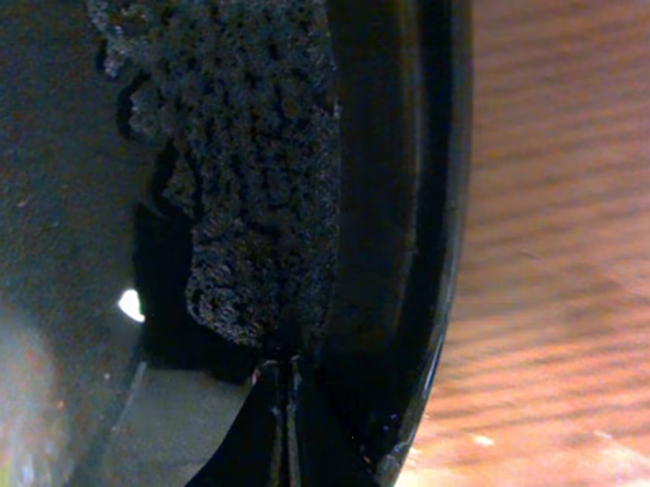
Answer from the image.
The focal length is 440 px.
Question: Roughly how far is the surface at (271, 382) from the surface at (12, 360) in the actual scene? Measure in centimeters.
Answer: My estimate is 6.1 cm.

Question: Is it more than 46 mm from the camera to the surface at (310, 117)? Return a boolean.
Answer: true

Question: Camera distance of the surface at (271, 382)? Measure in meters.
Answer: The depth is 0.083 m.

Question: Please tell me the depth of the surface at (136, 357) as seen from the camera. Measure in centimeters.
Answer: 9.5 cm from the camera.

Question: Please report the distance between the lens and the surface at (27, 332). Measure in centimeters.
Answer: Maybe 9.1 cm.

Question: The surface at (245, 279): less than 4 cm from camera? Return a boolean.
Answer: false

